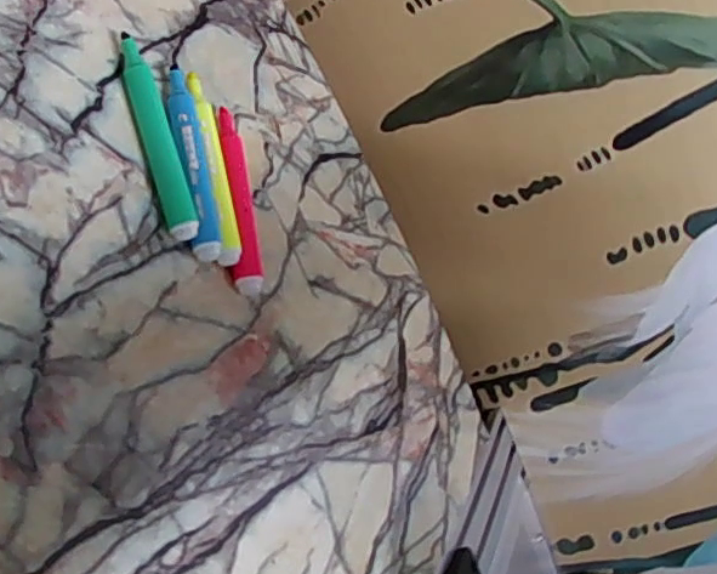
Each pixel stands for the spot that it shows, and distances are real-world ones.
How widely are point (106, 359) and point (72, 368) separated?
0.02m

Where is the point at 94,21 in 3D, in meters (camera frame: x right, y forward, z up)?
(-0.138, 0.406, 0.147)

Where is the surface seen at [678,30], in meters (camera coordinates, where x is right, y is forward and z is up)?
(0.283, 0.630, 0.221)

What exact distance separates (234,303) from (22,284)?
0.475 feet

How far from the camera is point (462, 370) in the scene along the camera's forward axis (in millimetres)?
782

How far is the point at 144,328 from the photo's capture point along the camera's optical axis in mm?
358

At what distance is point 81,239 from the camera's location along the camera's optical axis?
0.34 metres

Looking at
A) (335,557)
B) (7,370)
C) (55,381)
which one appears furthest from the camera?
(335,557)

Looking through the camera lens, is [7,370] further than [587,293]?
No

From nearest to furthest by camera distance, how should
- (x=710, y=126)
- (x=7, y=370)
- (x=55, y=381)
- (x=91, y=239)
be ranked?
(x=7, y=370), (x=55, y=381), (x=91, y=239), (x=710, y=126)

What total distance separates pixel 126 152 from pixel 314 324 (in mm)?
166

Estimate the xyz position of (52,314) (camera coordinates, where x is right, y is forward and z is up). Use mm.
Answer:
(-122, 310, -10)

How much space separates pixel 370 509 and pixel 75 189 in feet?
0.86

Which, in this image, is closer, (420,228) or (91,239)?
(91,239)

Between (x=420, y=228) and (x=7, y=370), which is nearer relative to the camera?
(x=7, y=370)

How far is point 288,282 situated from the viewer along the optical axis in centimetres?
49.1

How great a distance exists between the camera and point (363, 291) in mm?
583

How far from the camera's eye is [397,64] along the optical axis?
709mm

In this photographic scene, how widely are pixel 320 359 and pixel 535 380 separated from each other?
1.107 ft

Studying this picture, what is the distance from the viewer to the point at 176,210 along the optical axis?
0.40 meters

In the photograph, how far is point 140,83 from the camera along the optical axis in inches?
15.94

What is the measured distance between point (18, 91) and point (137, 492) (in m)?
0.18

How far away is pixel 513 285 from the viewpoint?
74.3 cm
